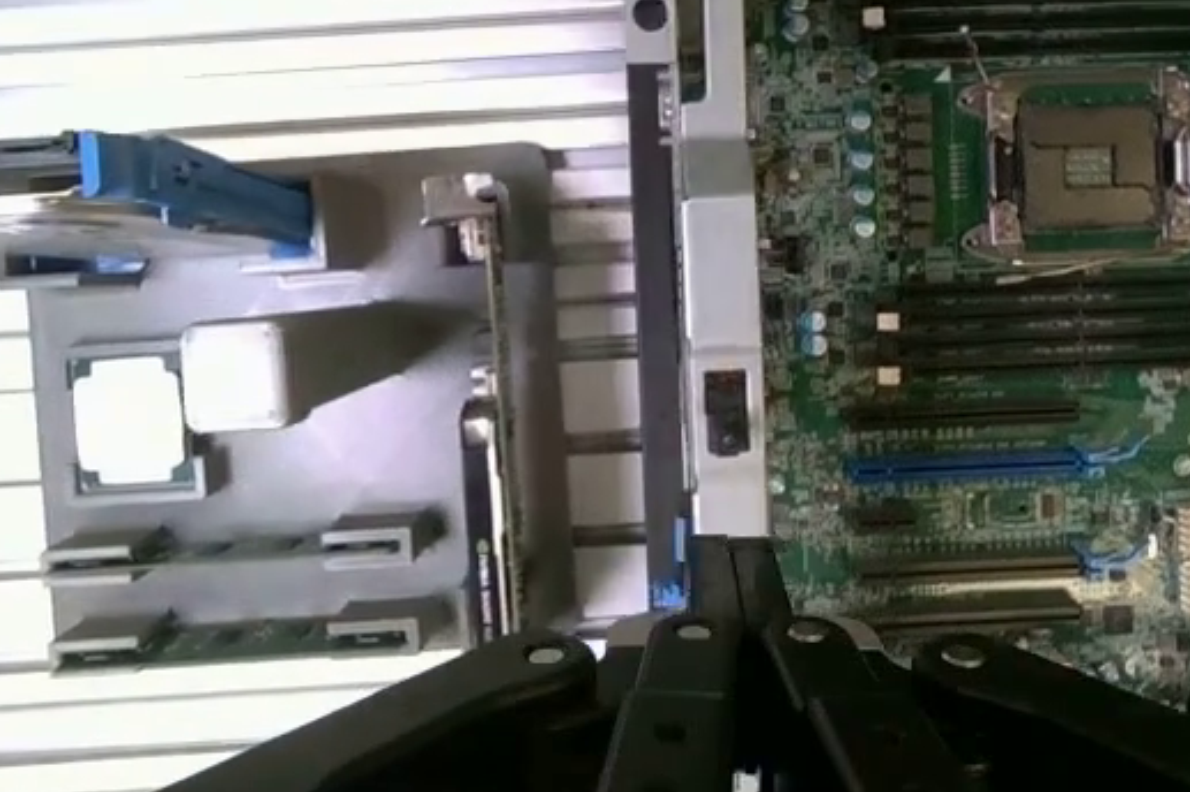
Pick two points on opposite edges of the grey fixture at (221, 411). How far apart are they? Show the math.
Physical size ≈ 21.5 cm
Edges: (40, 423), (555, 391)
Size in the image = √((555 − 40)² + (423 − 391)²) = 516 px
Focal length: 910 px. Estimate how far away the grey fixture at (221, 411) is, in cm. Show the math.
Depth = focal length × physical size / size in the image = 910 × 21.5 / 516 = 37.9 cm
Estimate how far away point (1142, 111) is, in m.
0.354
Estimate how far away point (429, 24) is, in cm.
37.8
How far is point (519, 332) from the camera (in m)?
0.375
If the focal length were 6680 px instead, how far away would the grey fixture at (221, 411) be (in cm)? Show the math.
Depth = focal length × physical size / size in the image = 6680 × 21.5 / 516 = 278.3 cm
